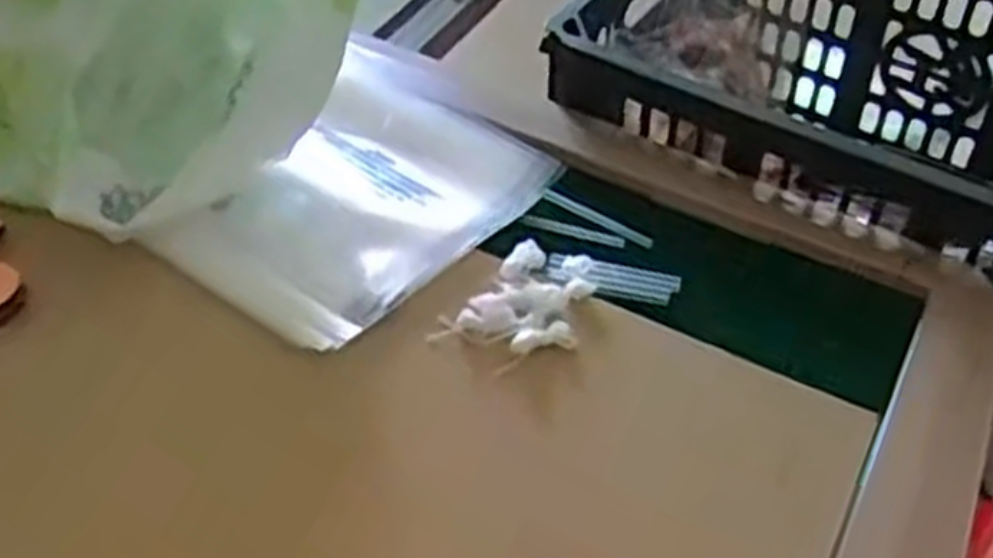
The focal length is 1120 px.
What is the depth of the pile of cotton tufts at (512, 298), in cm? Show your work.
Endpoints: (427, 341), (590, 260)
Actual size ≈ 10.4 cm
Size in the image = √((590 - 427)² + (341 - 260)²) = 182 px
Distance from the camera = focal length · actual size / size in the image = 1120 · 10.4 / 182 = 64.0 cm
